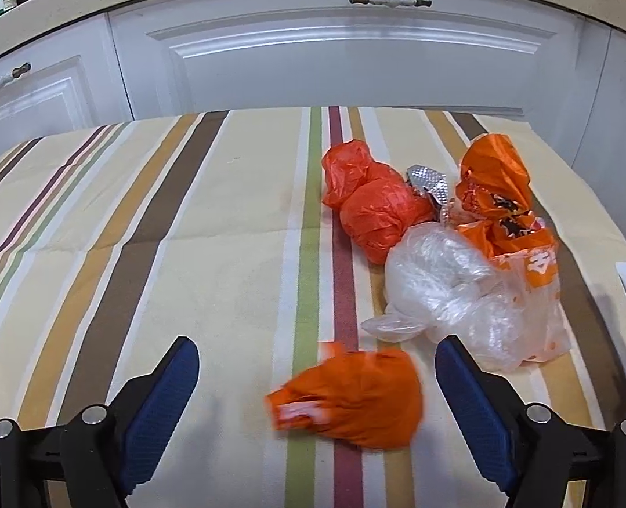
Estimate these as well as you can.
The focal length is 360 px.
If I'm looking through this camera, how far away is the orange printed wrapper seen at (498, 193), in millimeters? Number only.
189
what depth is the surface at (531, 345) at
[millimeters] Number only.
145
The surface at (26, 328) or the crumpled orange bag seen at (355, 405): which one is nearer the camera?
crumpled orange bag seen at (355, 405)
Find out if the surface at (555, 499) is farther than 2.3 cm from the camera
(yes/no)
yes
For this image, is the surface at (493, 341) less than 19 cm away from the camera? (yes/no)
yes
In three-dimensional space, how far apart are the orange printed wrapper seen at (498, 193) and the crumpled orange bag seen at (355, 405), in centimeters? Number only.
14.4
